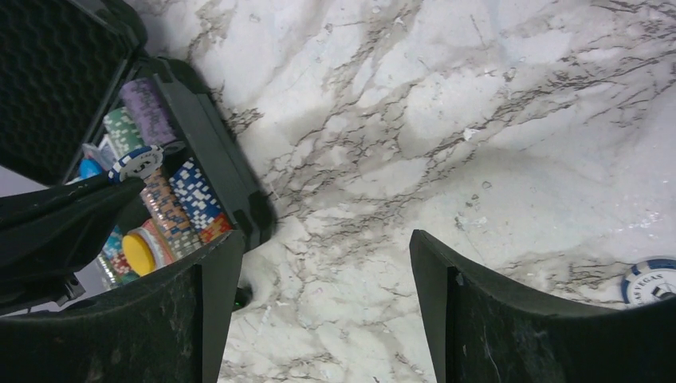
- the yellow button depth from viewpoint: 0.38 m
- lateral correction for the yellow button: left by 0.22 m
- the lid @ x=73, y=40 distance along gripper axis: 0.25 m
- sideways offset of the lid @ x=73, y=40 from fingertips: left by 0.26 m
